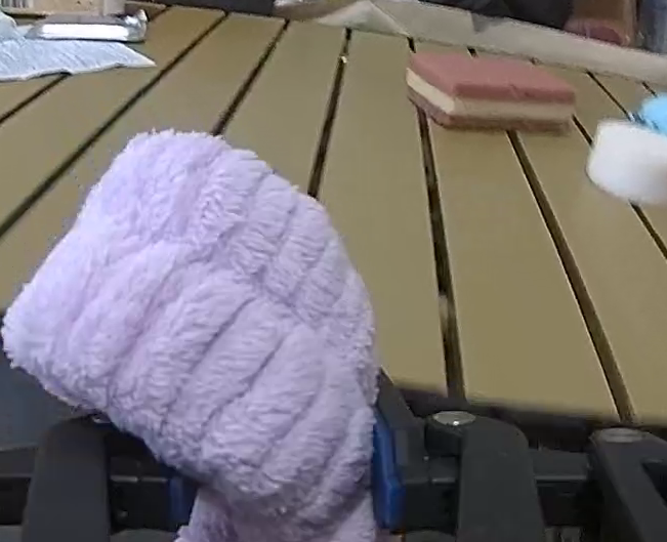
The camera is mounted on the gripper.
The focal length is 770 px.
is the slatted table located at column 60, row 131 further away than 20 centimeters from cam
yes
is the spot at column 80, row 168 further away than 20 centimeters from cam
yes
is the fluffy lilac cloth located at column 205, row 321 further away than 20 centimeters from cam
no
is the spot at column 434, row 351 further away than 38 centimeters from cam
no
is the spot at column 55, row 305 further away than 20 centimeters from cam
no
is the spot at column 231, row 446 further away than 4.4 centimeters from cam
yes
